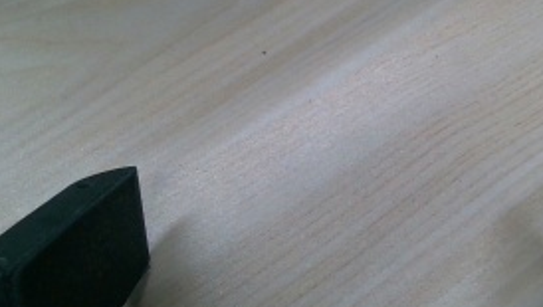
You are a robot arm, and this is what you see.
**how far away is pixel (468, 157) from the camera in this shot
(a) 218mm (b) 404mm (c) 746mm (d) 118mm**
(d) 118mm

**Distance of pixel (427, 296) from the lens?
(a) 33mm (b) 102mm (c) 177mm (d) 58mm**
(b) 102mm

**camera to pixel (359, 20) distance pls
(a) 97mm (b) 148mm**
(b) 148mm

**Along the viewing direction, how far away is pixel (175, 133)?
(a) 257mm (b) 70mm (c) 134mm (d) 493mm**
(c) 134mm

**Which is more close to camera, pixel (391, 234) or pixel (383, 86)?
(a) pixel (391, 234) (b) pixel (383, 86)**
(a) pixel (391, 234)

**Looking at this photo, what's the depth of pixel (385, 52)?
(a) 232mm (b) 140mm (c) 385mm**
(b) 140mm

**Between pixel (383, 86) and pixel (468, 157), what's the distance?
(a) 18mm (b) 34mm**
(b) 34mm

